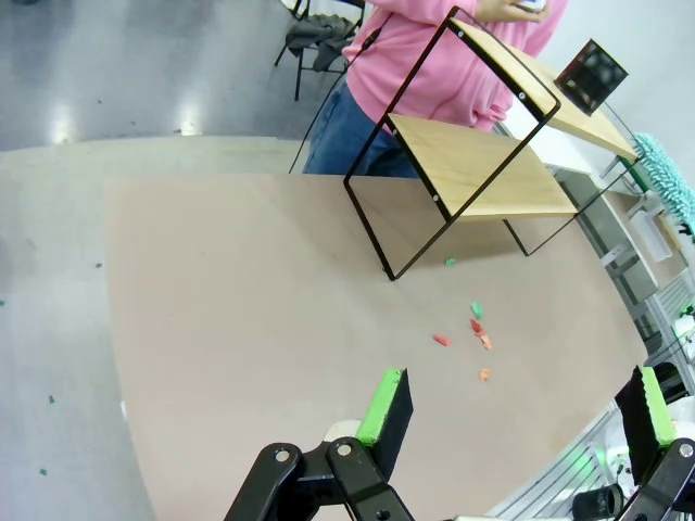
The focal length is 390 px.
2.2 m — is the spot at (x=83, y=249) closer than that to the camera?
Yep.

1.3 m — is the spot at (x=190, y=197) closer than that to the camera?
Yep.

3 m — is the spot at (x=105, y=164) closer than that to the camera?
Yep.

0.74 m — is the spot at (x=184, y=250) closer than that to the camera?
Yep.

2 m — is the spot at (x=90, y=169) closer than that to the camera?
Yep.

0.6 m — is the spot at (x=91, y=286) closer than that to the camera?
Nope.

